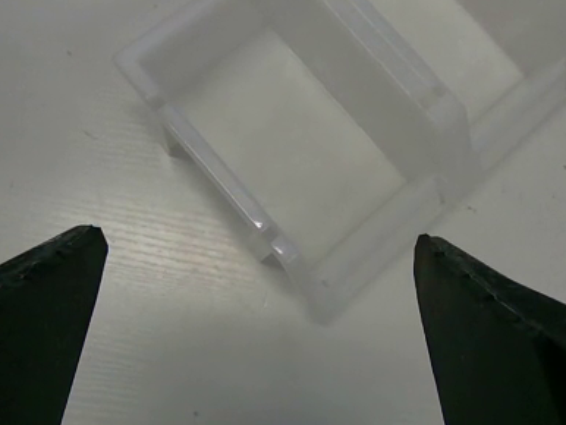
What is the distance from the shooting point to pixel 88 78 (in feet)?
1.20

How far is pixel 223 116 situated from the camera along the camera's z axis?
0.37 m

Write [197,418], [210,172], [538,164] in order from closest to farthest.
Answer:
[210,172]
[197,418]
[538,164]

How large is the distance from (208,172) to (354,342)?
14.8 cm

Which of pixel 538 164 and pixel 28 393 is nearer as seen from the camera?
pixel 28 393

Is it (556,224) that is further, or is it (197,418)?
(556,224)

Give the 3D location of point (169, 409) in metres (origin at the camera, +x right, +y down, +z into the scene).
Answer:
(-0.067, 0.116, 0.345)

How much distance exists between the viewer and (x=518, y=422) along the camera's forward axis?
0.09m

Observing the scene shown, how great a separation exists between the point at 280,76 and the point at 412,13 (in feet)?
0.35

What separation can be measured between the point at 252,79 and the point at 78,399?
0.22 metres

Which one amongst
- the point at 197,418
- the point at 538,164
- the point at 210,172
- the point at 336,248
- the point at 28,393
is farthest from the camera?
the point at 538,164

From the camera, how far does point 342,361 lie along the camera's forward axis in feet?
1.18

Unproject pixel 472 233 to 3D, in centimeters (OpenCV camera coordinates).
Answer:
(12.6, 1.4, 38.3)

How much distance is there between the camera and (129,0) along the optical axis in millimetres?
378

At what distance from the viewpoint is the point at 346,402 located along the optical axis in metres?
0.36

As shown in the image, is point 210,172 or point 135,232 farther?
point 135,232

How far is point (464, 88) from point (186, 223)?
210 millimetres

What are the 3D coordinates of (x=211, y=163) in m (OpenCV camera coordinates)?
(-0.036, -0.025, 0.291)

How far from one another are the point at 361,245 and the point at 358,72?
10.0cm

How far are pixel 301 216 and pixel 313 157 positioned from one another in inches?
1.56

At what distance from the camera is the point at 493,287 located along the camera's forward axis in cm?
10.3

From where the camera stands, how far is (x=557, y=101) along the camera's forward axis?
1.242ft

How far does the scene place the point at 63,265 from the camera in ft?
0.41
